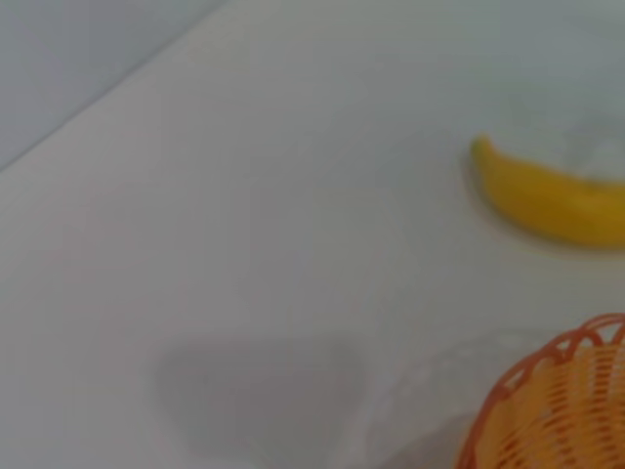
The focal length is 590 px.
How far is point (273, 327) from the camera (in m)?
0.332
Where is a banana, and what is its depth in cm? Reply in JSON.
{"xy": [559, 205], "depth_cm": 36.6}
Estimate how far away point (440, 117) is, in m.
0.457
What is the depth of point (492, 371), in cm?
32.1
